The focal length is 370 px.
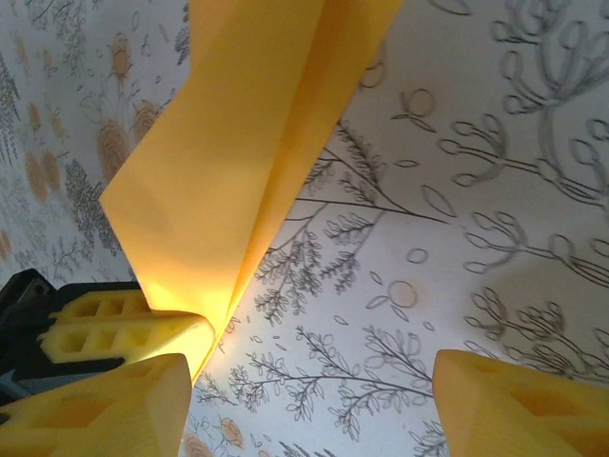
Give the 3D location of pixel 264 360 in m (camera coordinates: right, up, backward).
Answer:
(-0.019, -0.059, -0.165)

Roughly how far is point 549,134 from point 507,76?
16 mm

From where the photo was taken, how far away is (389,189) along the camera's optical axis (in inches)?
4.18

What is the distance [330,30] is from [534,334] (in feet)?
0.305

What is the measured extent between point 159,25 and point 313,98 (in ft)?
0.297

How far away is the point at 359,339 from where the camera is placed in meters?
0.128

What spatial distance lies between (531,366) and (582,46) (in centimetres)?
7.4

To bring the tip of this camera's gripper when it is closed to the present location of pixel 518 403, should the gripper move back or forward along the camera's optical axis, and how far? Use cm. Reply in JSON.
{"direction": "back", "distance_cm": 2.8}

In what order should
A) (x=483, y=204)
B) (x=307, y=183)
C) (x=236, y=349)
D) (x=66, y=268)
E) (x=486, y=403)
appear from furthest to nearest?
(x=66, y=268) > (x=236, y=349) > (x=307, y=183) > (x=483, y=204) > (x=486, y=403)

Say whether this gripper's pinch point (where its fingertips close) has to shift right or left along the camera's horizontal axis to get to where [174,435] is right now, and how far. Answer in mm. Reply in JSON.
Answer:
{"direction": "left", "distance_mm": 32}

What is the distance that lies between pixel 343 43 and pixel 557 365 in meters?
0.098

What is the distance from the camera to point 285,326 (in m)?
0.150

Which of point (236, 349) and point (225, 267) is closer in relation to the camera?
point (225, 267)

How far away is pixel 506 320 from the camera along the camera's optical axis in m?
0.095

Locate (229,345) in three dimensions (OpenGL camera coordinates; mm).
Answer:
(-37, -56, -179)

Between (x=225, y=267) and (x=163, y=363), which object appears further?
(x=225, y=267)

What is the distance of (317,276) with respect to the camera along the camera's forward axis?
0.132 metres

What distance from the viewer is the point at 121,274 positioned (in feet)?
0.785

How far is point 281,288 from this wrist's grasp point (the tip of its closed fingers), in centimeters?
5.5

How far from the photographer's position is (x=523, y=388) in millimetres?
70

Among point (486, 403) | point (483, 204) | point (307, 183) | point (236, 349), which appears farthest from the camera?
point (236, 349)

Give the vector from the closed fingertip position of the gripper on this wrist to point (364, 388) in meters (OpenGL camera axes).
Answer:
(0.019, -0.022, -0.038)

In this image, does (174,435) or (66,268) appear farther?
(66,268)

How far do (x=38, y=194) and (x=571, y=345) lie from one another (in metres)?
0.363

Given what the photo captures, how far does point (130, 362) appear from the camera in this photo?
0.456 feet

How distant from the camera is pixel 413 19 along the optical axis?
0.297ft

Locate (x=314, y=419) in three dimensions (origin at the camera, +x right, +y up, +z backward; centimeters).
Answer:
(0.3, -8.0, -15.4)
